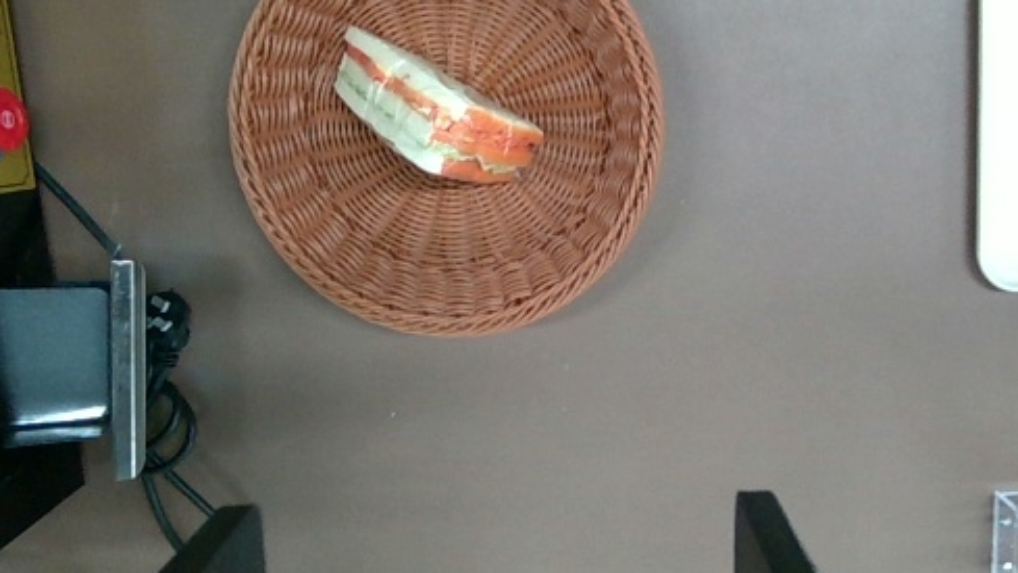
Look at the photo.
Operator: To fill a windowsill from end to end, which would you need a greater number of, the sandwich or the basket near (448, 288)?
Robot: the sandwich
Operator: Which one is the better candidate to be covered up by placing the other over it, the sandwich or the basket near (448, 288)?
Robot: the sandwich
